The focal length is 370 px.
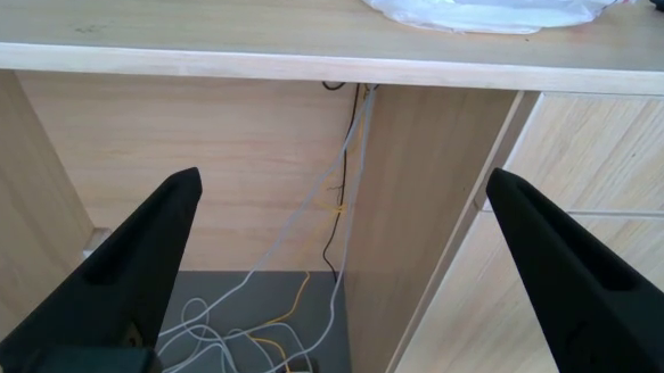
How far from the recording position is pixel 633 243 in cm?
42.7

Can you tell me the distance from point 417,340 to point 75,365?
57.6cm

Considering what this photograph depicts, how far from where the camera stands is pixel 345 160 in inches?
37.20

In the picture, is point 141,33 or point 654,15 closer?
point 141,33

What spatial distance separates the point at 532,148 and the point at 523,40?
0.087 m

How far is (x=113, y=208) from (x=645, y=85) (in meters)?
1.125

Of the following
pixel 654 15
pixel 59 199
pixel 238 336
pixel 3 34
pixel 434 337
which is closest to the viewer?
pixel 3 34

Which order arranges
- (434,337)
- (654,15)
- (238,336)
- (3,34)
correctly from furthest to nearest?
1. (238,336)
2. (434,337)
3. (654,15)
4. (3,34)

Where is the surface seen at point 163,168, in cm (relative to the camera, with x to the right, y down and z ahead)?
(-42.7, -4.5, 94.9)

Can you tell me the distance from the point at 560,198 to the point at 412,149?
0.239 m

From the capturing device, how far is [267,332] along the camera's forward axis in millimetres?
1115

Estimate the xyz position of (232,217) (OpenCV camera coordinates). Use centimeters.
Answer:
(-28.4, 9.0, 108.3)

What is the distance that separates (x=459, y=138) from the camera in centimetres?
41.4

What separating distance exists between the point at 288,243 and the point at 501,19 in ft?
3.178

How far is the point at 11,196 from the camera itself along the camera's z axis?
0.755m

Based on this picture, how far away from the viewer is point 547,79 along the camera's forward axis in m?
0.269

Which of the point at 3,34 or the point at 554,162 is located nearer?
the point at 3,34

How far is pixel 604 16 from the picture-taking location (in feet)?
1.240

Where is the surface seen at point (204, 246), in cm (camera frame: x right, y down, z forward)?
(-39.5, 18.6, 116.3)

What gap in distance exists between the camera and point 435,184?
1.574ft

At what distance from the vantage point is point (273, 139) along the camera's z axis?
2.994ft

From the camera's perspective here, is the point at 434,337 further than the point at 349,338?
No

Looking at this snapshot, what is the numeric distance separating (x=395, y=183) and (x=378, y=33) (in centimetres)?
39.6
